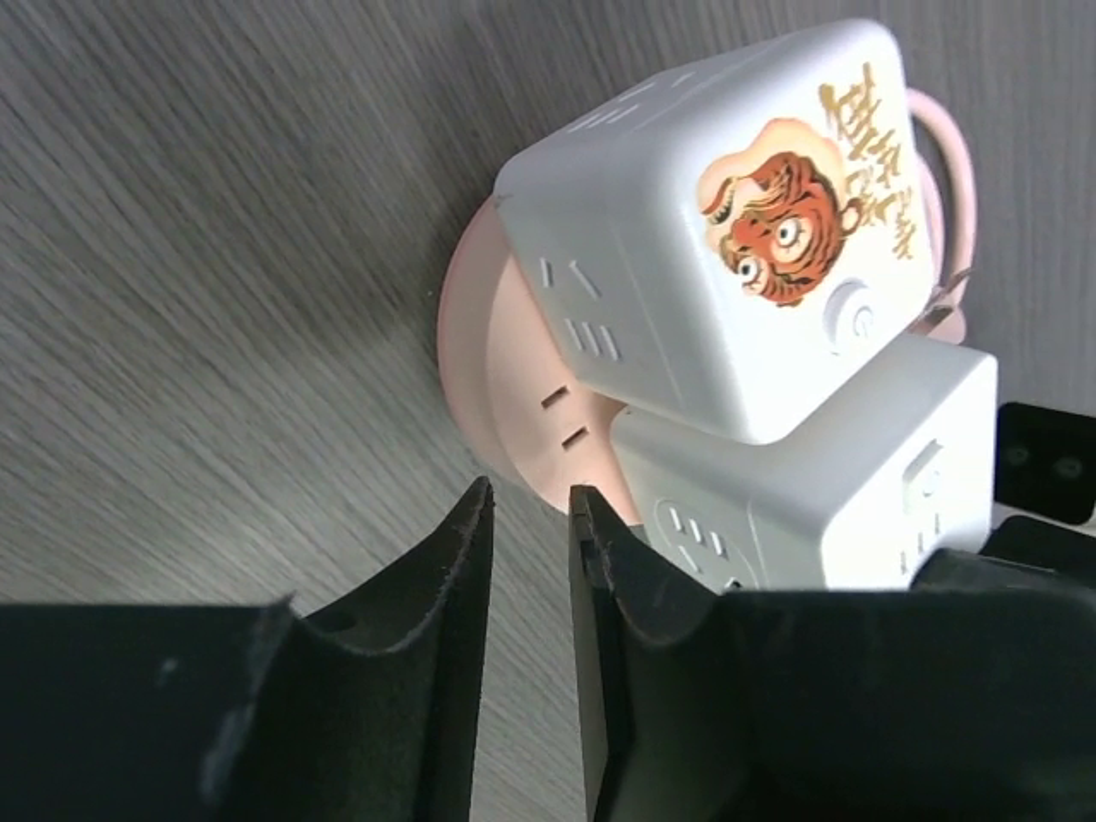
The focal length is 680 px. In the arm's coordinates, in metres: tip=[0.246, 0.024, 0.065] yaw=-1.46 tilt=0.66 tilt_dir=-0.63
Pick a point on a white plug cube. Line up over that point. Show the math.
White plug cube: at (716, 235)
Going straight down, the gripper lands at: (489, 452)
Offset right in the picture ~ 0.013 m
Offset up in the picture ~ 0.060 m
Picture right, in the arm's axes = (cos(yaw), sin(yaw)) = (cos(-1.46), sin(-1.46)) = (0.111, -0.994)
Picture up, in the arm's axes = (-sin(yaw), cos(yaw)) = (0.994, 0.111)
Move = offset right * picture right + offset up * picture up = 0.013 * (0.111, -0.994) + 0.060 * (0.994, 0.111) = (0.061, -0.006) m
Goal = tip + move = (0.246, 0.024) + (0.061, -0.006) = (0.307, 0.018) m
Length of the move = sqrt(0.061**2 + (-0.006)**2) = 0.061 m
Lined up before moving (within 0.02 m)? 0.061 >= 0.02, so no
